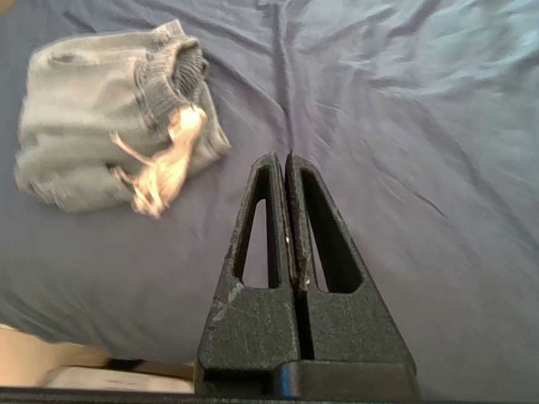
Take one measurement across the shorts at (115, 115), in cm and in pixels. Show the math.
True size ≈ 24.5 cm
Opposite edges: (19, 137), (209, 94)
Size in pixels = sqrt((209 - 19)^2 + (137 - 94)^2) = 195 px
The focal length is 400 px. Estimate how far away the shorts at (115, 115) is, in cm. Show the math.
Distance from the camera = focal length * true size / size in pixels = 400 * 24.5 / 195 = 50.3 cm
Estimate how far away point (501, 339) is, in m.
0.372
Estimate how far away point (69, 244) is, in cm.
49.4
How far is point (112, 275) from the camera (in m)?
0.478
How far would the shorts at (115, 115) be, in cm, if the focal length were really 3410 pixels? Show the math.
Distance from the camera = focal length * true size / size in pixels = 3410 * 24.5 / 195 = 428.4 cm
